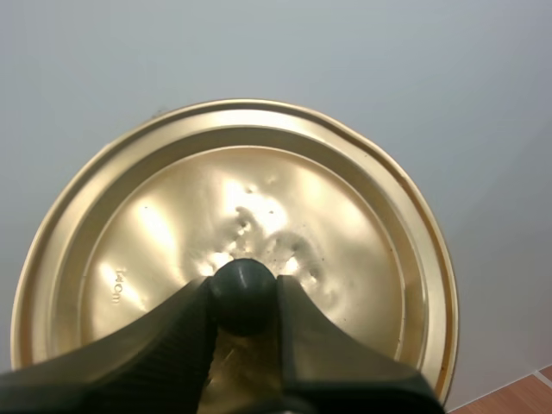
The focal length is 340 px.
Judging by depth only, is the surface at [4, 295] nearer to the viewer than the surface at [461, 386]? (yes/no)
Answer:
yes
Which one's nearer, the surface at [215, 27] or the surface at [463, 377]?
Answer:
surface at [215, 27]
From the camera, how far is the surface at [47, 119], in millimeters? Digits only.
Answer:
291
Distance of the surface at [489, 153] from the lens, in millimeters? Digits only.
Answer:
425
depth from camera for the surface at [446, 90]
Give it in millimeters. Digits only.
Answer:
382
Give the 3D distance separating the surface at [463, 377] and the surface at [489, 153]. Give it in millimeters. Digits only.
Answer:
371
